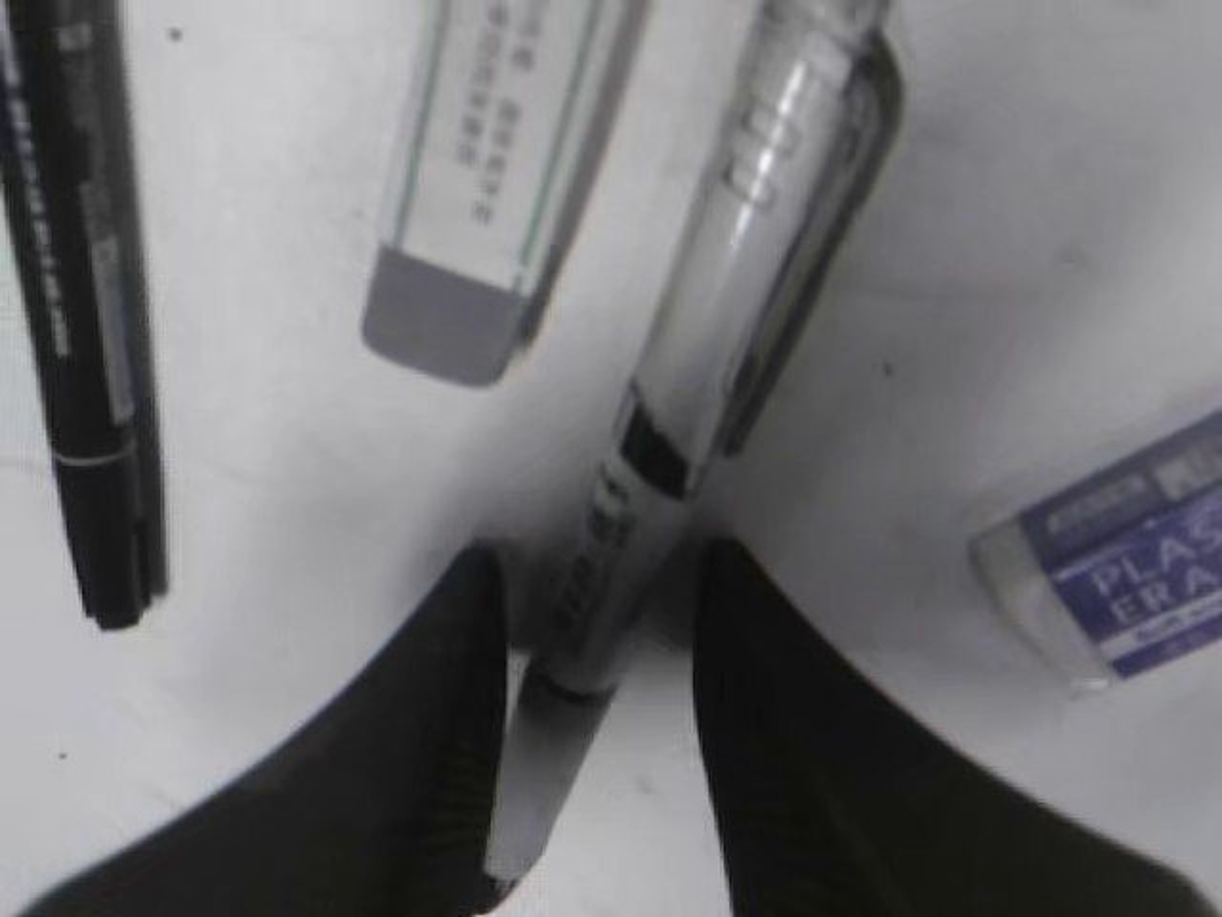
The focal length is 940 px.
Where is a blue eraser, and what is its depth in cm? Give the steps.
Position in the image: (1127, 556)
Endpoints: (1091, 475), (1182, 656)
Size in pixels = √((1182 − 1091)² + (656 − 475)²) = 203 px
Actual size ≈ 2.2 cm
Depth = focal length × actual size / size in pixels = 940 × 2.2 / 203 = 10.2 cm
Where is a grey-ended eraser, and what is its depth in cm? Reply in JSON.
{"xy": [489, 170], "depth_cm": 8.4}
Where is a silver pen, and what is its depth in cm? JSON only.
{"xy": [745, 304], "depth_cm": 9.0}
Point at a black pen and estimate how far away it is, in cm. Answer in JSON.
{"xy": [86, 323], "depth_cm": 10.1}
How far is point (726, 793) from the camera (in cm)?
10.2
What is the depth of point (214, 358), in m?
0.108
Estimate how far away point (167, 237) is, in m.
0.100
